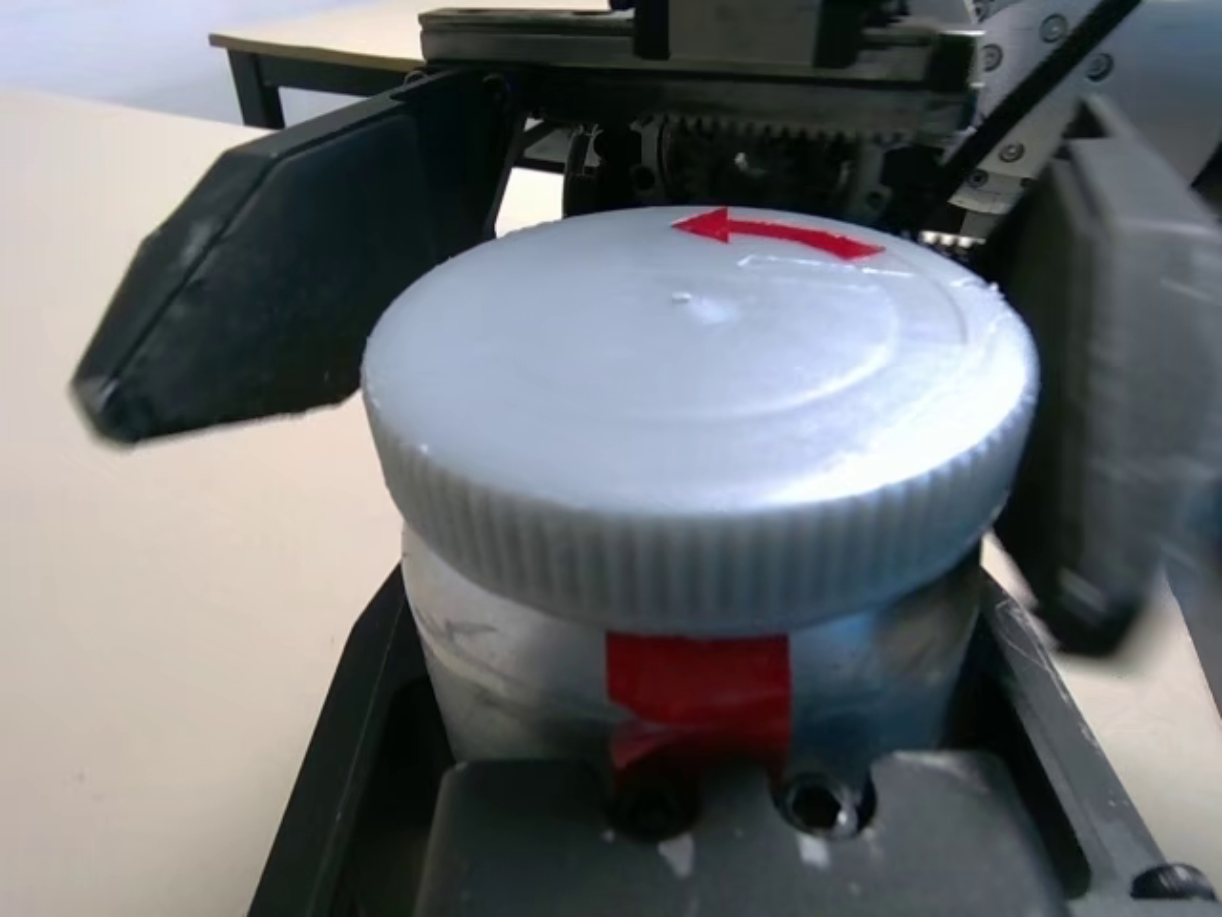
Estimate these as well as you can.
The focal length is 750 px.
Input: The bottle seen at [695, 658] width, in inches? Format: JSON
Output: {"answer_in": 2.0}
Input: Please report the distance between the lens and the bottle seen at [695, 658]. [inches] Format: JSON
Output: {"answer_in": 2.4}
